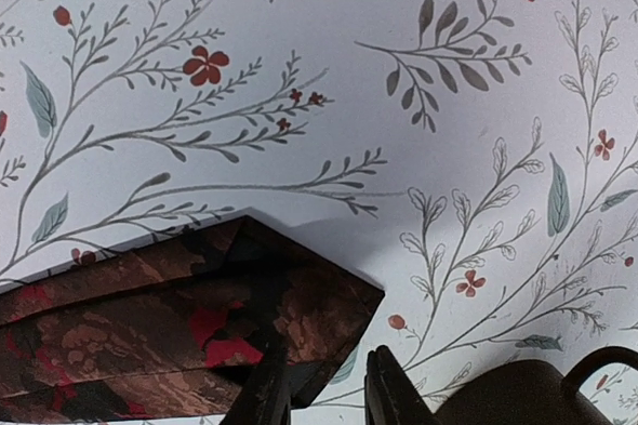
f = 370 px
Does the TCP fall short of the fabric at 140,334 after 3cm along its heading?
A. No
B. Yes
A
